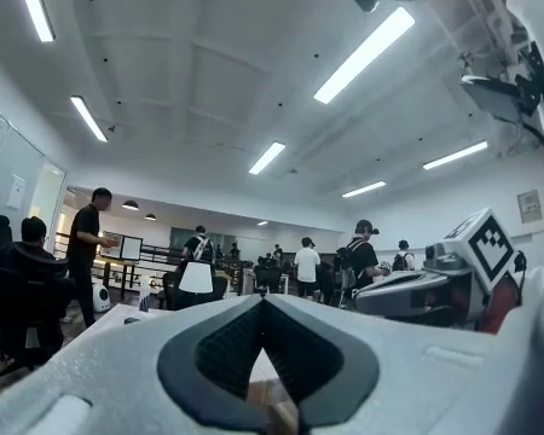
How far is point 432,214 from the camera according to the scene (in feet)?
12.14

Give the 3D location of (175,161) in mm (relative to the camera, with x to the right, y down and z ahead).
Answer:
(-2327, -1350, 3973)

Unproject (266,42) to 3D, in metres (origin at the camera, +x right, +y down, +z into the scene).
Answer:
(-0.049, -2.235, 1.765)

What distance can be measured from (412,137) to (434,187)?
178.1cm

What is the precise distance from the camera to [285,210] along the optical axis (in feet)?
16.36

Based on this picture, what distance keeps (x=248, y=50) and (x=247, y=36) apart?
0.19 m

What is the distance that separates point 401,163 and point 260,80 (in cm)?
350.8

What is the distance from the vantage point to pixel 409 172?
3.81 m

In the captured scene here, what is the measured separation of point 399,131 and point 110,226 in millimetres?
9267

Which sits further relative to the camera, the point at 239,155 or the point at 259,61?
the point at 239,155

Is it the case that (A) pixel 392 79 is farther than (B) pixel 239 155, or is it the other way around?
(B) pixel 239 155

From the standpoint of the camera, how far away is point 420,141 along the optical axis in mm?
2874

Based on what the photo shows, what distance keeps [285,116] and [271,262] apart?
2.68 metres

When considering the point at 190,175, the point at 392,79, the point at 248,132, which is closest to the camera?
the point at 392,79

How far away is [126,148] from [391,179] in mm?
6705

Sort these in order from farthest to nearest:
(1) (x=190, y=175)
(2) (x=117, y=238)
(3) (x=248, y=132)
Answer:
1. (1) (x=190, y=175)
2. (3) (x=248, y=132)
3. (2) (x=117, y=238)

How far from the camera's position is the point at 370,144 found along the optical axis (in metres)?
3.28

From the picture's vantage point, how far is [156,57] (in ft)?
6.08

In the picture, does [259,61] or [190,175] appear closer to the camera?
[259,61]

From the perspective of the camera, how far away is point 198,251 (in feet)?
8.55

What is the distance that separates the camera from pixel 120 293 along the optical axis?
118.04 inches

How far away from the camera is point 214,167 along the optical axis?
436.9 cm

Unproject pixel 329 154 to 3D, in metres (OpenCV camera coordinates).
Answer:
(1.284, -1.401, 3.825)
